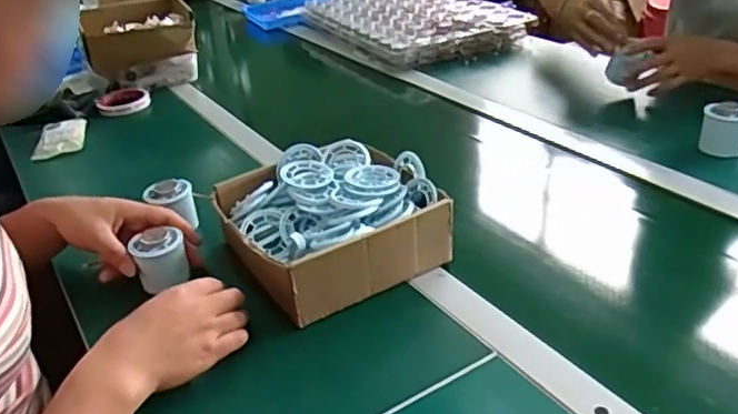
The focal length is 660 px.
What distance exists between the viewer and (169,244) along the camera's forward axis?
2.192ft

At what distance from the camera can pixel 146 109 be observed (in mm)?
1247

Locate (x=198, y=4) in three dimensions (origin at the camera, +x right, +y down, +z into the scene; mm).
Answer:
(-596, -703, 2278)

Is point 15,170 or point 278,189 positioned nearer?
point 278,189

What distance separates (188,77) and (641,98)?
2.736ft

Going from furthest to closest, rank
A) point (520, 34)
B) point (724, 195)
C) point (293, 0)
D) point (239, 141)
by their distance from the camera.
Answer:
point (293, 0) → point (520, 34) → point (239, 141) → point (724, 195)

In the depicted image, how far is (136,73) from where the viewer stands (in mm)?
1296

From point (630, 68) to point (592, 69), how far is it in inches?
13.78

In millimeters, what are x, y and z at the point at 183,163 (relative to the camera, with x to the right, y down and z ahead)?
(-344, -80, 1206)

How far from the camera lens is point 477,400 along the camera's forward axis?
0.520 meters

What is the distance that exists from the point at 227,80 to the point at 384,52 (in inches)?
67.64

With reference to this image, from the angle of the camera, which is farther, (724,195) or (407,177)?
(724,195)

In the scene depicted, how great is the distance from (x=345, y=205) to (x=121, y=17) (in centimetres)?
86.5

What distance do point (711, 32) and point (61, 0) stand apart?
1.034 meters

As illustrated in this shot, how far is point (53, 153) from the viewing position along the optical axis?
3.437ft

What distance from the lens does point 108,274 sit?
66.8cm

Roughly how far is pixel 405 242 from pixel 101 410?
0.312 metres

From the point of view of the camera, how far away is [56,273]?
28.21 inches

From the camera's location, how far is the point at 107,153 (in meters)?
1.121

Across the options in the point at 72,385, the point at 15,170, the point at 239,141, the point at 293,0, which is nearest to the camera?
the point at 72,385

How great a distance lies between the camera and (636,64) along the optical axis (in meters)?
1.049

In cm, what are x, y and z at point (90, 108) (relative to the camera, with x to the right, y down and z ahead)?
(-52.1, -18.4, 120.9)

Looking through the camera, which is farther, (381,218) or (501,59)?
(501,59)
